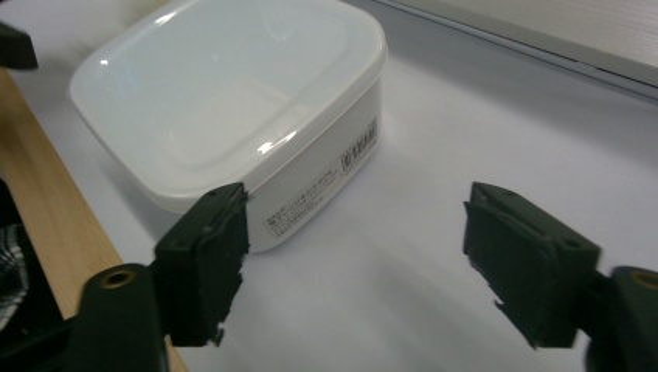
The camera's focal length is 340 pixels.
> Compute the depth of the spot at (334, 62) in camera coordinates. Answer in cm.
13.2
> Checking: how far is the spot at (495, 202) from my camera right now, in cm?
8.6
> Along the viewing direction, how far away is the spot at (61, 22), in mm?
328
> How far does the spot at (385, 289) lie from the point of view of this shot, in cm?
14.7
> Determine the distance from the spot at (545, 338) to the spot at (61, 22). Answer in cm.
44.5
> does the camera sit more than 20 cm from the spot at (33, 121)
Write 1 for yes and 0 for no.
1
